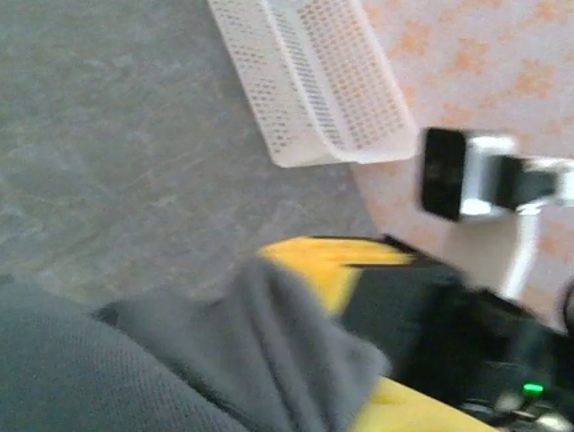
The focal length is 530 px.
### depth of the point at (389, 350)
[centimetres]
Maybe 20.2 centimetres.

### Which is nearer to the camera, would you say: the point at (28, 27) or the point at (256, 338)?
That would be the point at (256, 338).

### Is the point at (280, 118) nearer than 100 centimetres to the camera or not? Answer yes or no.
Yes

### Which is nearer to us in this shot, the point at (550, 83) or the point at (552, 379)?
The point at (552, 379) sits closer.

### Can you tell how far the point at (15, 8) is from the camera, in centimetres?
The camera is 47.9 centimetres from the point at (15, 8).

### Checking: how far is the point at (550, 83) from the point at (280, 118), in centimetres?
Close to 35.7 centimetres.

